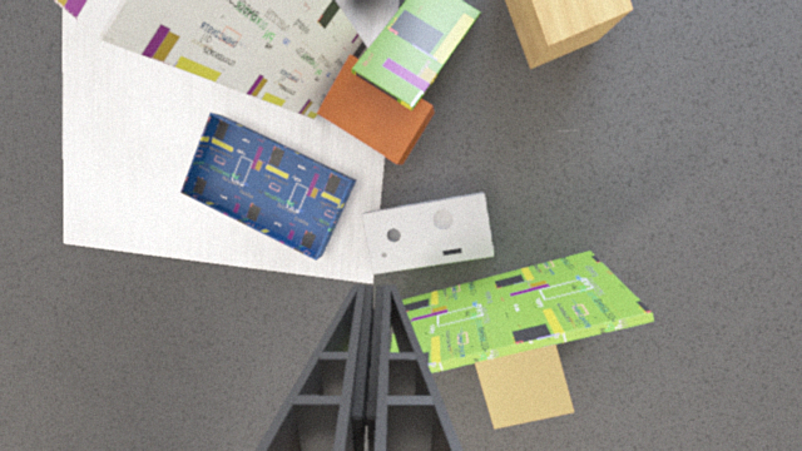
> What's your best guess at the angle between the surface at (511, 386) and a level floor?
0°
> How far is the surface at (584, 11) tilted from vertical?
90°
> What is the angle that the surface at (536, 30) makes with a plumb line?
1°
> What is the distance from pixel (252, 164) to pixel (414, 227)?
6 inches
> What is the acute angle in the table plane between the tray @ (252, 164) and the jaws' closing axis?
25°
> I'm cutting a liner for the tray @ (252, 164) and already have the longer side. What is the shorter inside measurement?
3 inches
